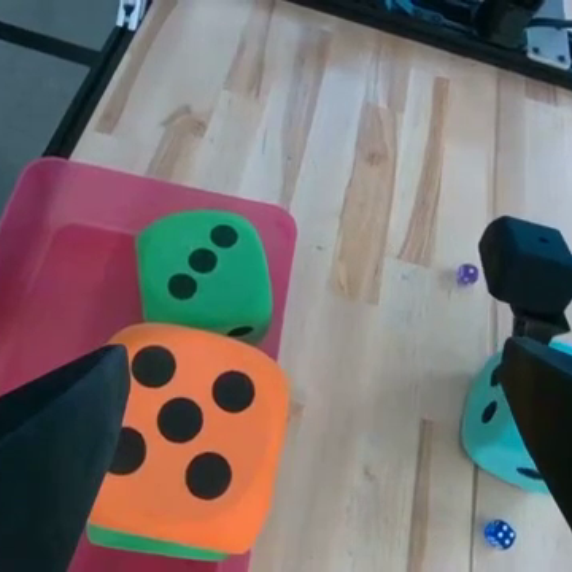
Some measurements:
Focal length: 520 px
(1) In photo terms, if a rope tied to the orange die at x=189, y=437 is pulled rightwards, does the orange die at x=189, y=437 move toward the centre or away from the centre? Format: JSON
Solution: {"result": "toward the centre"}
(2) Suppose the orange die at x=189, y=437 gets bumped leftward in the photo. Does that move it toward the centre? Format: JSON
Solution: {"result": "no"}
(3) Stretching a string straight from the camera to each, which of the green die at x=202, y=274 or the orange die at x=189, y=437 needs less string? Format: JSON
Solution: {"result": "the orange die"}
